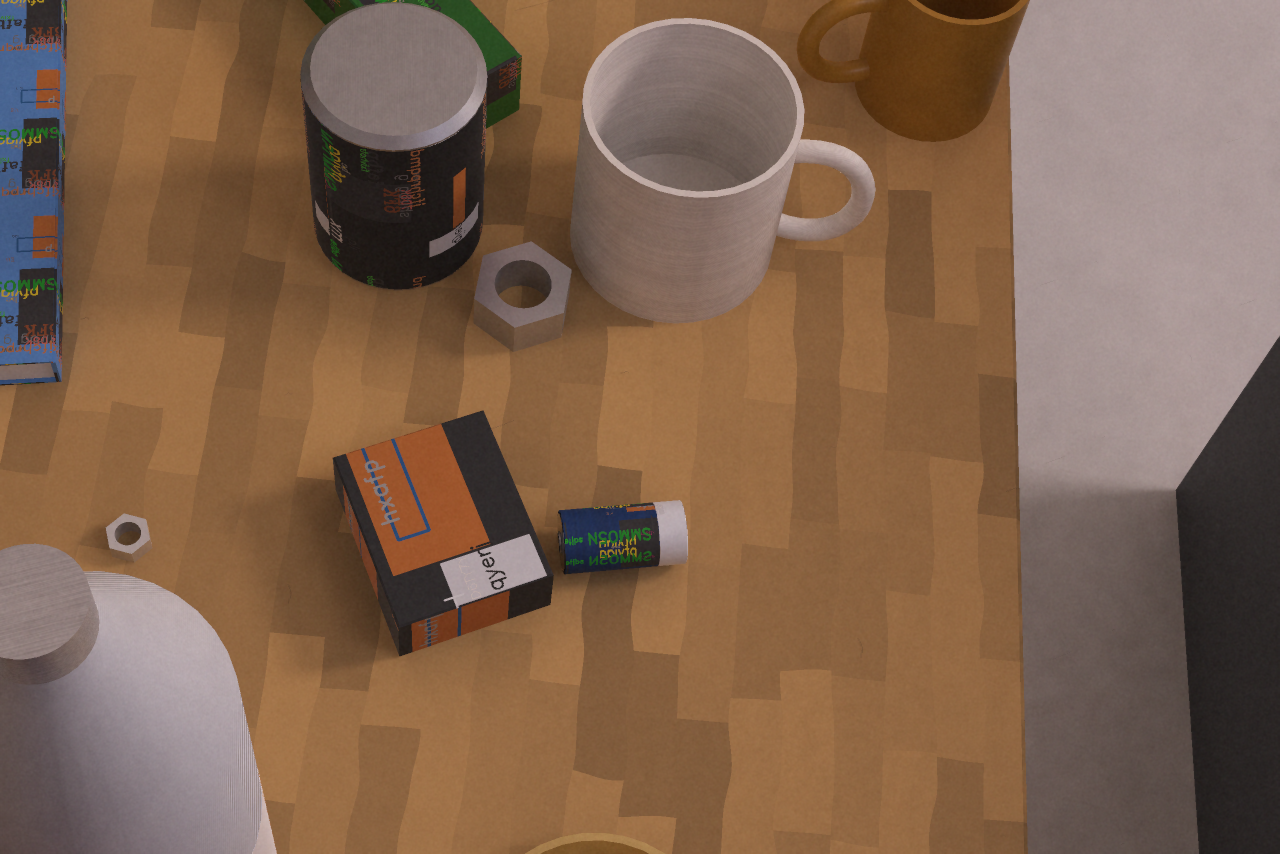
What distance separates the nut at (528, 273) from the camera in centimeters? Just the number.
91.1
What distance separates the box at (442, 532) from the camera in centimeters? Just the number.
82.7
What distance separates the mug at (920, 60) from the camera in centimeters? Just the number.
93.0
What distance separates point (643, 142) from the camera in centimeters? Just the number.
94.5
